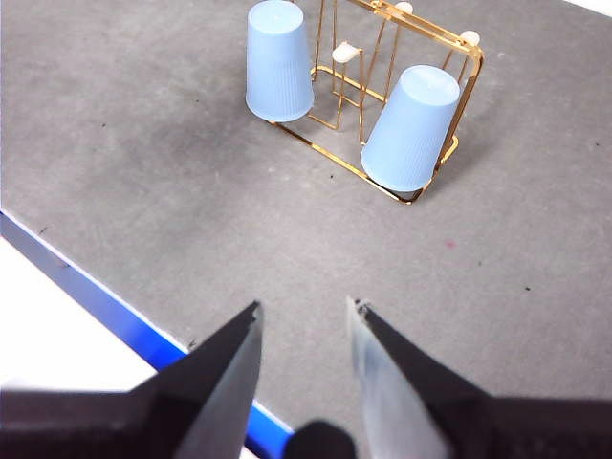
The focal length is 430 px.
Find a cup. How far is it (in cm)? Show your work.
Position in the image: (279, 85)
Edge pixels: (247, 60), (309, 60)
Span in the image = 309 - 247 = 62 px
Actual span ≈ 6.6 cm
Depth = focal length * actual span / span in the image = 430 * 6.6 / 62 = 45.8 cm
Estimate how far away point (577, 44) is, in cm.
64.7
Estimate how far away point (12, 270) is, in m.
0.45
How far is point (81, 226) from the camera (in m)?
0.47
